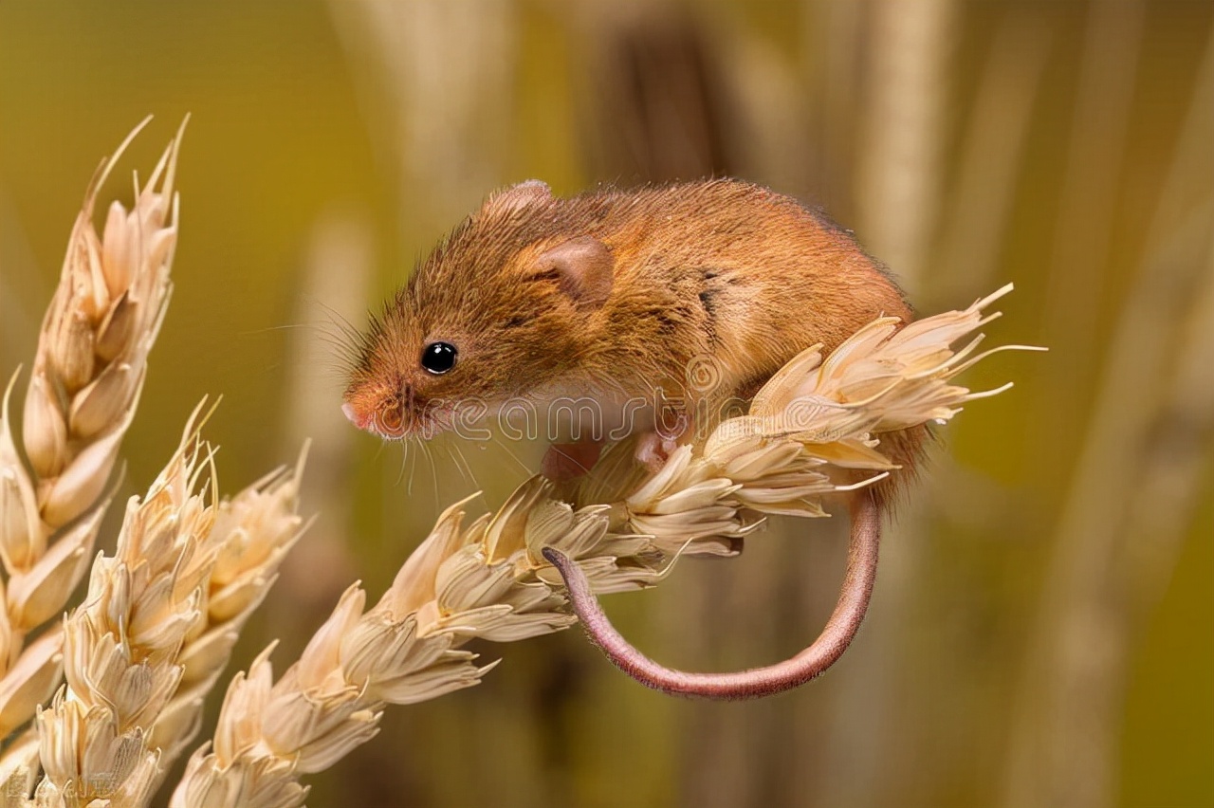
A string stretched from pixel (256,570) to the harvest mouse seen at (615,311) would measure 4.2 centimeters.
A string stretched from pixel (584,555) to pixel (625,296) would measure 3.0 centimeters.
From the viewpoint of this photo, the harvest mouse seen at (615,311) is 13.5 centimeters away.
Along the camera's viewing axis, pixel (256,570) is 12.8 centimeters out.
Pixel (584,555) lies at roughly 11.5 centimeters from the camera.
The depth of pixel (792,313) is 12.9 centimeters.
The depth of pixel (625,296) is 13.4 centimeters.
